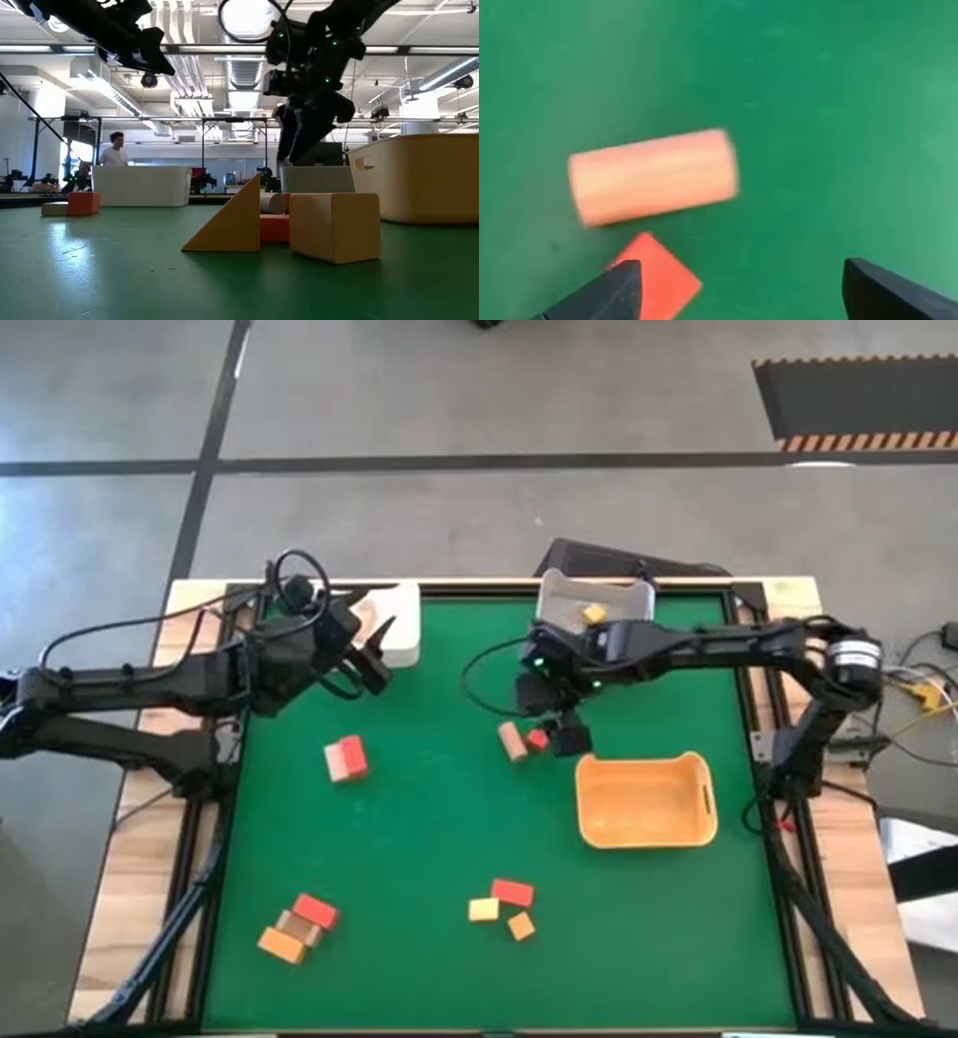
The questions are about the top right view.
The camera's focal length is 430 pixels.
Relative to the hand, does the small red block at (655, 289) fall on the left or right?
The answer is left.
Relative to the hand, does the tan cylinder block at (651, 175) fall on the left or right?
The answer is left.
What vertical correction in the tool frame aligns the tool tip with the small red block at (655, 289)?
Roughly 3.2 centimeters down.
From the fingertips, how far forward (along the gripper axis) is the small red block at (655, 289)?
Close to 5.1 centimeters.
How far must you still advance to be level with the tan cylinder block at (651, 175)?
6.4 centimeters along the approach axis.
To aim at the tan cylinder block at (651, 175), must I shift up or down in what my camera sees?
Shift up.
